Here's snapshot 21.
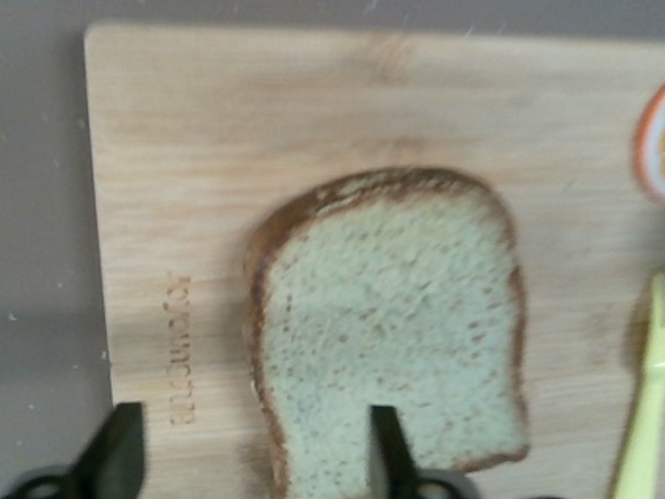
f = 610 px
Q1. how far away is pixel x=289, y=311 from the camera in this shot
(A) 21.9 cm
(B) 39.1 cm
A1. A

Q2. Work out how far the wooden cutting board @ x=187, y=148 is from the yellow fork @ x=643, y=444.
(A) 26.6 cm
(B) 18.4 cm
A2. A

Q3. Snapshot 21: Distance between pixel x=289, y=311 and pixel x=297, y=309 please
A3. 0.3 cm

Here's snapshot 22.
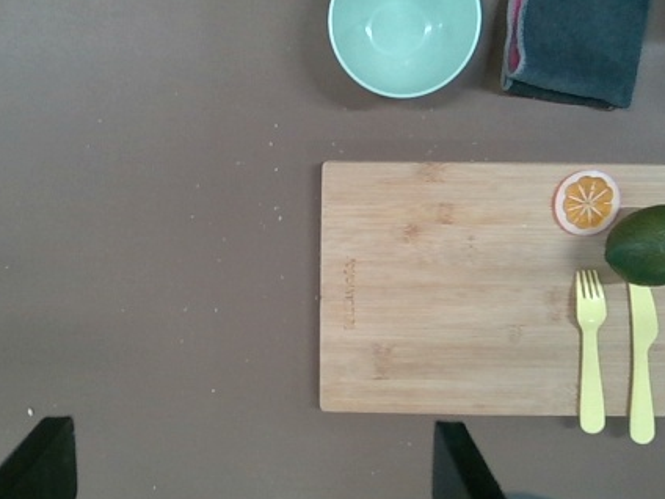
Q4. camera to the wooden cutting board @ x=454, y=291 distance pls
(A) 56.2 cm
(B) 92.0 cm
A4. A

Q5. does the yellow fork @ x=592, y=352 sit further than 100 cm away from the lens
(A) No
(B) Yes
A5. A

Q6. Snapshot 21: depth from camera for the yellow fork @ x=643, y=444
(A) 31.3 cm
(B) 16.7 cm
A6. A

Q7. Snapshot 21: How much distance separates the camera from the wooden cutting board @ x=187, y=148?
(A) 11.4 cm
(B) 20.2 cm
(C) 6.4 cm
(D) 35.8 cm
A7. B

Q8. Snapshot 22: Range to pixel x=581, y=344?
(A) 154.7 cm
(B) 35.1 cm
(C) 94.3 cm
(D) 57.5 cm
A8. D

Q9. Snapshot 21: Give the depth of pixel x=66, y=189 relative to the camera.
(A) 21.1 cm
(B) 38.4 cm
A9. A

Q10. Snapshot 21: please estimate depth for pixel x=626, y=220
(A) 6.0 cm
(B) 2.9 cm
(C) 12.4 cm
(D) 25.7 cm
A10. D

